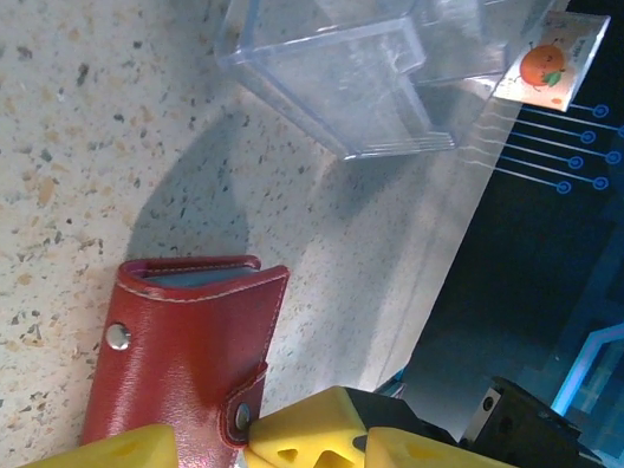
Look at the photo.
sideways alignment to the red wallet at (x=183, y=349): Left 0.9 inches
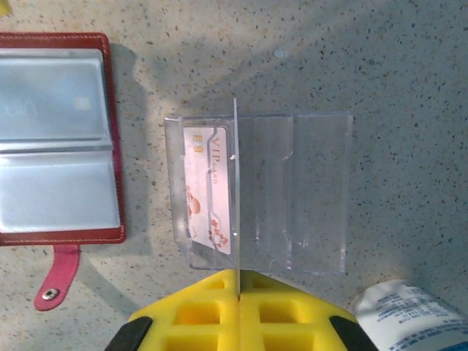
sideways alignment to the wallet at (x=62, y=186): Left 5.2 inches
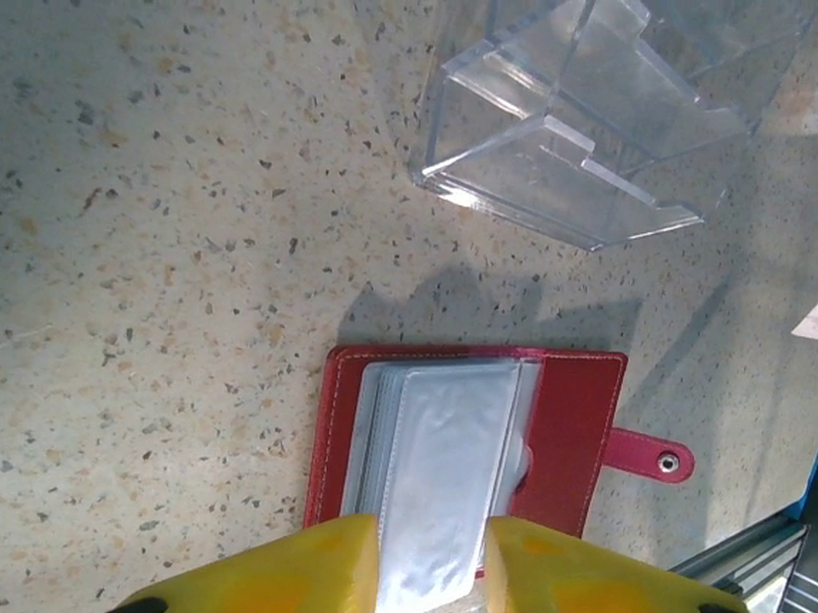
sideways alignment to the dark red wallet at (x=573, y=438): Right 2.5 inches
